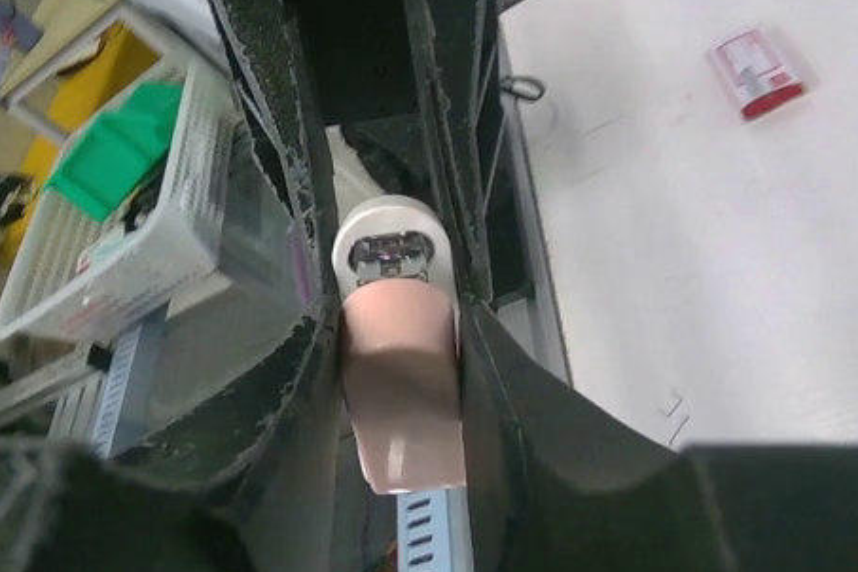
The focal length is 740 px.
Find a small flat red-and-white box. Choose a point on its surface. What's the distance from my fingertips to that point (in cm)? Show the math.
Where the fingertips would meet: pixel (403, 310), depth ≈ 14.9 cm
Small flat red-and-white box: pixel (756, 72), depth ≈ 46.8 cm
Ahead = object depth − fingertip depth = 46.8 − 14.9 = 31.9 cm
Right of the fingertips ≈ 22.3 cm
Down from the fingertips ≈ -11.4 cm
Distance = √(ahead² + right² + down²) = √(31.9² + 22.3² + (-11.4)²) = 40.6 cm
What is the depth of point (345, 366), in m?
0.126
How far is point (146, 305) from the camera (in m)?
0.769
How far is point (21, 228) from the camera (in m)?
2.400
